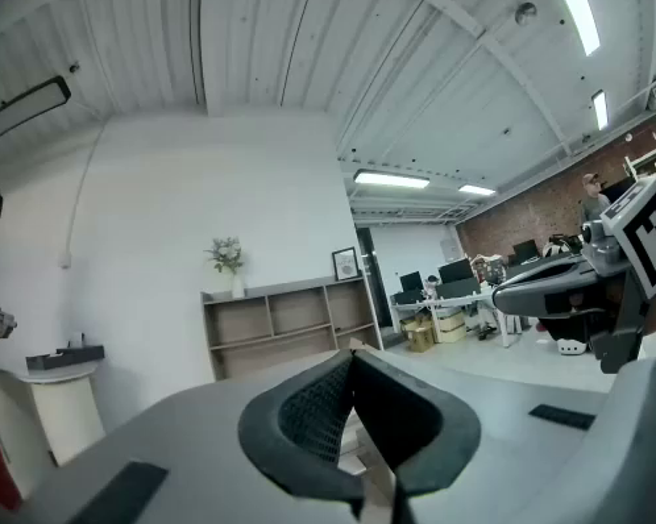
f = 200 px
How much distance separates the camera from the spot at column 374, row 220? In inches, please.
roughly 170.1 in
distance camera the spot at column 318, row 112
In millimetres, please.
roughly 1729 mm
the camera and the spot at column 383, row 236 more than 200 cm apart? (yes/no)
yes
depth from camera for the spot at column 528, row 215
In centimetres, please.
roughly 333.5 cm
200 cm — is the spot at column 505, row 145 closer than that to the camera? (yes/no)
no
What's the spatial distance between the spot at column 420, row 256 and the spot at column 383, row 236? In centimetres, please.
roughly 109.8 cm
